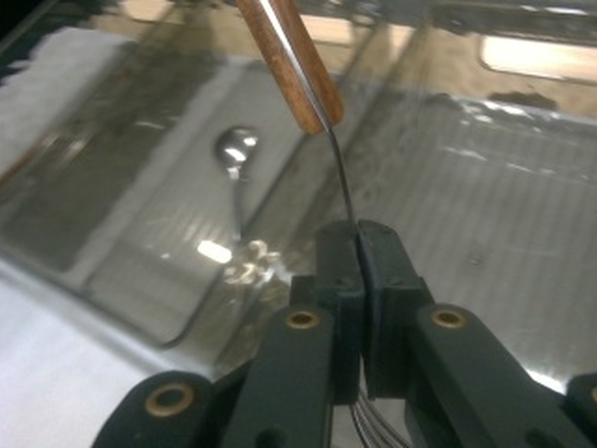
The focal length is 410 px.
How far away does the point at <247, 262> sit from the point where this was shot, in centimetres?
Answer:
21.1
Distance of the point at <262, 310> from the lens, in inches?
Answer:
7.4
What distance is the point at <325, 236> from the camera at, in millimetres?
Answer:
103
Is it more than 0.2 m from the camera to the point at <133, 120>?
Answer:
yes
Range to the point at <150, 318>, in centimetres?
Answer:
28.1
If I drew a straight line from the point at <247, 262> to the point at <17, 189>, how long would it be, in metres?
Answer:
0.295
